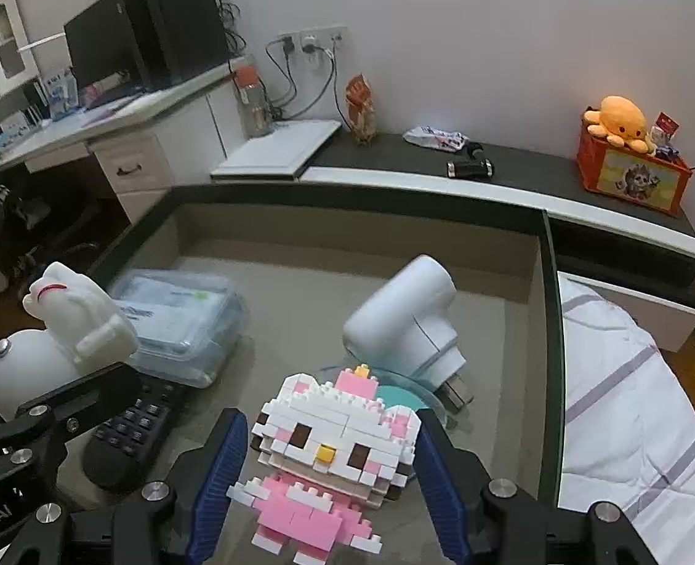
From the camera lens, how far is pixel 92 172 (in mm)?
1829

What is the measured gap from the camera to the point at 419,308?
169 mm

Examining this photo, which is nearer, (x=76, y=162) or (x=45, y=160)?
(x=45, y=160)

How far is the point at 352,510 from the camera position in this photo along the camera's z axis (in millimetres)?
83

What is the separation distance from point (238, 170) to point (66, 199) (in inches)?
43.59

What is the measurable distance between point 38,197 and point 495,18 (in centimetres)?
193.9

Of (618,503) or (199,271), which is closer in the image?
(618,503)

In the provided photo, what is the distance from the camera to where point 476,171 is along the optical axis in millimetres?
938

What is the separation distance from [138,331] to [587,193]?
3.574 feet

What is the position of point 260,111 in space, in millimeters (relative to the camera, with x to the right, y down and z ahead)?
(-290, -601, 1204)

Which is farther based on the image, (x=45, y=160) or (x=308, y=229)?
(x=45, y=160)

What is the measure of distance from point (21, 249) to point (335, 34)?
5.318ft

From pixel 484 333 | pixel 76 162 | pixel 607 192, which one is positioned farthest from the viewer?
pixel 76 162

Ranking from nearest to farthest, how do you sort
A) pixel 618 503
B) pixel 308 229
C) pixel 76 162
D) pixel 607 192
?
pixel 618 503 < pixel 308 229 < pixel 607 192 < pixel 76 162

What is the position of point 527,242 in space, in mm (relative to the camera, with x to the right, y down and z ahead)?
(113, -27, 219)

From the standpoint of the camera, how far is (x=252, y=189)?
26.8cm

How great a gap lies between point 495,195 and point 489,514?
0.930 meters

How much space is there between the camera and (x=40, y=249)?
1.408 m

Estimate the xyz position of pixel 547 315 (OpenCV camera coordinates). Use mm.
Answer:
(98, 14, 167)

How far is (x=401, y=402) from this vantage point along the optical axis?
0.155 meters

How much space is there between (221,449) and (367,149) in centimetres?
114.9

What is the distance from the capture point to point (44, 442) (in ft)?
0.244

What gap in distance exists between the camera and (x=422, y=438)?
98mm
